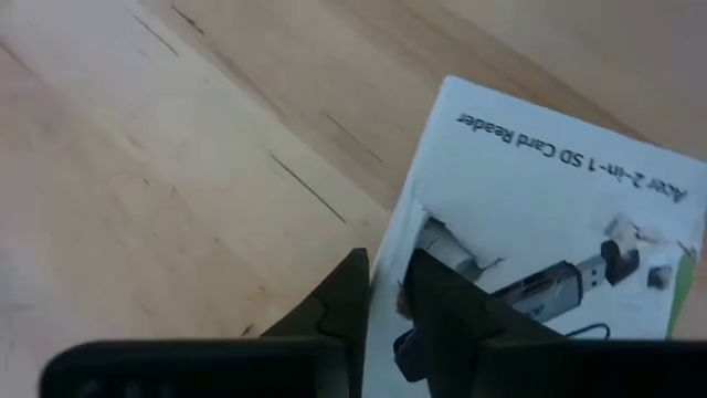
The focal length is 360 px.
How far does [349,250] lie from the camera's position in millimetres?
136

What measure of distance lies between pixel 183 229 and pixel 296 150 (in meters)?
0.054

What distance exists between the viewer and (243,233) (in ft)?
0.457

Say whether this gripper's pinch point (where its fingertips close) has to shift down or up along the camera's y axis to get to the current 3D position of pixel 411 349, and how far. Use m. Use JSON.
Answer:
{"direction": "down", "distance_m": 0.024}

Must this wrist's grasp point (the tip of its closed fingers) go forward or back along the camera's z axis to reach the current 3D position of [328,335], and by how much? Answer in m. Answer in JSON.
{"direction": "back", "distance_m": 0.051}

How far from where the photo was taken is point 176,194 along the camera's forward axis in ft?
0.470

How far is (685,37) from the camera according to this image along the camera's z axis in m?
0.149

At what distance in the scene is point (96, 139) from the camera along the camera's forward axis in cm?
14.9

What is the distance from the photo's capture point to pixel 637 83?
149 mm

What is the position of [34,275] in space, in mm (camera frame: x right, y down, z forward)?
(-126, 29, 139)

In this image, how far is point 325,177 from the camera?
0.143 metres

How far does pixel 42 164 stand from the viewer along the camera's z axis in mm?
148

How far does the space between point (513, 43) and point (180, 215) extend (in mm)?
156

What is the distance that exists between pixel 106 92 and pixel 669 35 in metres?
0.241

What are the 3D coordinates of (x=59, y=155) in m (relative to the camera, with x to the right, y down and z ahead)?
(-0.125, -0.020, 0.148)

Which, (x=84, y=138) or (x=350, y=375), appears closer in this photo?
(x=350, y=375)

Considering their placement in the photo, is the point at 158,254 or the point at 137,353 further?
the point at 158,254

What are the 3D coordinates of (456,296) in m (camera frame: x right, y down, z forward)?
(0.021, 0.019, 0.073)

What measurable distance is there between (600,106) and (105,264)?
210mm

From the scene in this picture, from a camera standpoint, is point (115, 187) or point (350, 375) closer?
point (350, 375)

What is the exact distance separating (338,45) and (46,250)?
0.145 meters

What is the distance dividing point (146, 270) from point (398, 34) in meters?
0.142

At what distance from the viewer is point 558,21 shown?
155 mm

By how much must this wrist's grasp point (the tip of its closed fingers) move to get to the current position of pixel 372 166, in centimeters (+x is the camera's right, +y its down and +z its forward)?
(-0.4, -3.3, 3.3)

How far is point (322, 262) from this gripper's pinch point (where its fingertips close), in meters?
0.035
